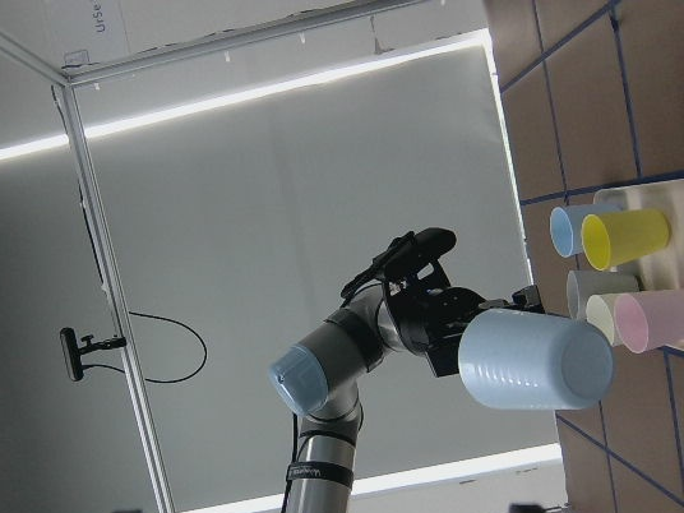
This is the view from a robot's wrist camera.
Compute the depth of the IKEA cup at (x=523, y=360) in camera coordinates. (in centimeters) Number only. 39.3
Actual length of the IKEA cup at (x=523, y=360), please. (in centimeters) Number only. 10.3
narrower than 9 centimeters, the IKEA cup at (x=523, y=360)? Yes.
